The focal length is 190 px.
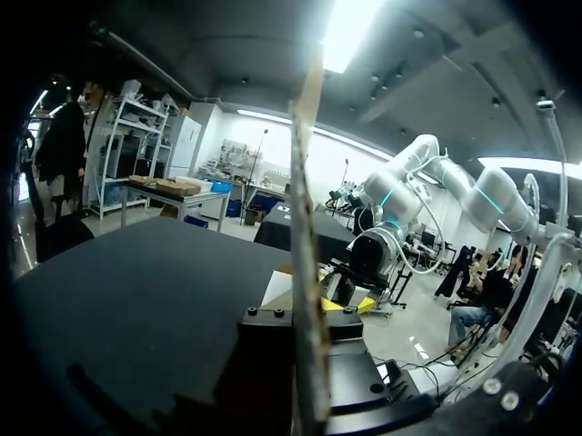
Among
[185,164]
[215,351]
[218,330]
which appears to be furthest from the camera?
[185,164]

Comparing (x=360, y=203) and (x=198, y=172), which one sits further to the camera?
(x=198, y=172)

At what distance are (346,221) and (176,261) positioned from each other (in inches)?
167.15

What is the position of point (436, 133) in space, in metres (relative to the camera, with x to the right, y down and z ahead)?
(3.121, -2.086, 3.140)

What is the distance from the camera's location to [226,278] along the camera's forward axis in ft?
1.431

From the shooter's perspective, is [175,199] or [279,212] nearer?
[175,199]

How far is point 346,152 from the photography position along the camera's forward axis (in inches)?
180.91

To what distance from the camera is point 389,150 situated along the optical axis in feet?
13.813

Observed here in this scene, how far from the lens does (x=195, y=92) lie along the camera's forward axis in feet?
10.136

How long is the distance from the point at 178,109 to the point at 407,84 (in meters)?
3.860

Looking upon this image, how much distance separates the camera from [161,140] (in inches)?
101.93

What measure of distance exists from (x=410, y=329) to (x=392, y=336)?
13.66 inches

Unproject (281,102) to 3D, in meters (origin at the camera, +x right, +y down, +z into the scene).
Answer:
(-0.415, -2.835, 3.755)

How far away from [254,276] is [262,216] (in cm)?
360.4

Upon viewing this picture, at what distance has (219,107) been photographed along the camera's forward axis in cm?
372.2

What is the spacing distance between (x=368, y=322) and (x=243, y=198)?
358.0cm

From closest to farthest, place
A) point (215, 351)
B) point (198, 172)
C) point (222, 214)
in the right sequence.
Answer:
point (215, 351)
point (222, 214)
point (198, 172)

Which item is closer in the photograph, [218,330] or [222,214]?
[218,330]

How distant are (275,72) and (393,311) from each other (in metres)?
4.514

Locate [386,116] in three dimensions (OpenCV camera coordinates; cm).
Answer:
(199.5, -246.9, 353.2)

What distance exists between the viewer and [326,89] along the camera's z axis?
326.4cm

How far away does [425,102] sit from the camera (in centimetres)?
233.4

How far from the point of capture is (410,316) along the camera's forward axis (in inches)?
71.33
